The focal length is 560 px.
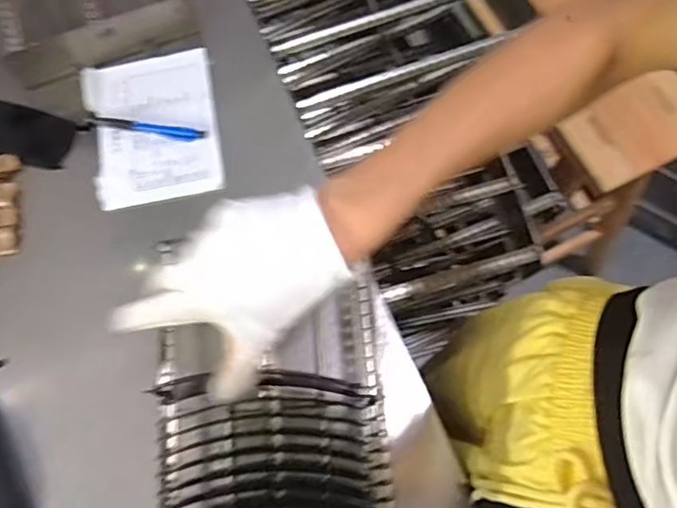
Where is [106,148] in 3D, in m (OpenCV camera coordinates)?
(-0.250, -0.114, 0.596)

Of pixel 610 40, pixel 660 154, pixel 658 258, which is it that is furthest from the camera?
pixel 658 258

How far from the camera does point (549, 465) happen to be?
37.7 centimetres

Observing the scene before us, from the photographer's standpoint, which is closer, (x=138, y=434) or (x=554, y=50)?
(x=554, y=50)

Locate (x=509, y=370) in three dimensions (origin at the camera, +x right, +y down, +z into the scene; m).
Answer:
(0.134, 0.092, 0.451)

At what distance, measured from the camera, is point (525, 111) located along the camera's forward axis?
1.110 ft

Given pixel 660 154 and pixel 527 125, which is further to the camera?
pixel 660 154

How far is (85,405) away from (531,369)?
413 mm

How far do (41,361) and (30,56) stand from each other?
324mm

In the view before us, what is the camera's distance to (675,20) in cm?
30.1

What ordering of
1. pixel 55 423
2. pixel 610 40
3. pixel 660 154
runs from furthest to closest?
pixel 660 154 > pixel 55 423 > pixel 610 40

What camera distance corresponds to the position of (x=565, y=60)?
0.33 meters

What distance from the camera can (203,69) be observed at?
2.037 feet

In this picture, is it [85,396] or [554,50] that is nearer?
[554,50]

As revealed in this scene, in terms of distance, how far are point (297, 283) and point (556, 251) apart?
0.99m

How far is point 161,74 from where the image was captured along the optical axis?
2.051ft

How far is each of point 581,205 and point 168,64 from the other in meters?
0.81

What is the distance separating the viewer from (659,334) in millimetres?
341

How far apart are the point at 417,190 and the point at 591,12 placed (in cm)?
14.3

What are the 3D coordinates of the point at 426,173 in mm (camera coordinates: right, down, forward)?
(50, -46, 327)

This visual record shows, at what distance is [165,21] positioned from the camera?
2.010 feet

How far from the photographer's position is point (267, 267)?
1.086 ft

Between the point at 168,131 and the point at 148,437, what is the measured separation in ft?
1.04
